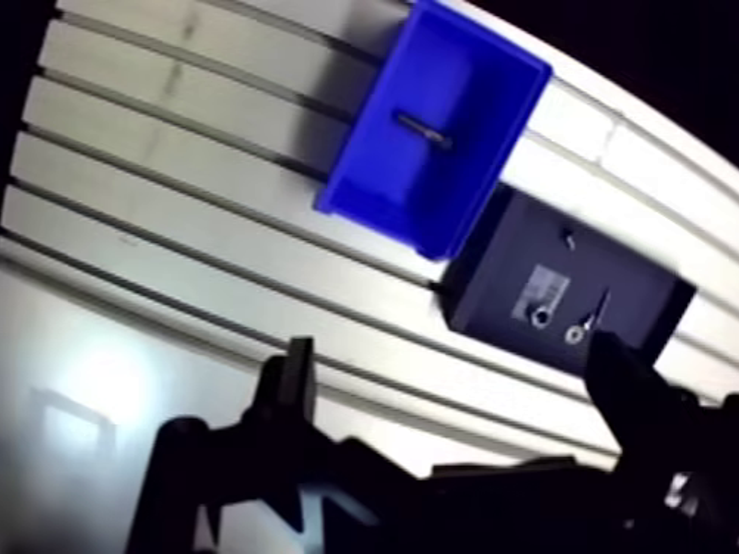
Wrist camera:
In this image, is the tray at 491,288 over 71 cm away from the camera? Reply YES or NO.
NO
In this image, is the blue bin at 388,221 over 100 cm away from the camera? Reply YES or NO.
NO
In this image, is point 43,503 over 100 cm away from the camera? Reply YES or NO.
NO
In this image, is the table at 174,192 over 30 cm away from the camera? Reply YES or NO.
YES
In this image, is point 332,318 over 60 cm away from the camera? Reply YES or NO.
NO
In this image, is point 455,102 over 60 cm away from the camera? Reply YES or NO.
NO
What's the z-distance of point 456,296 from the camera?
roughly 45.7 cm
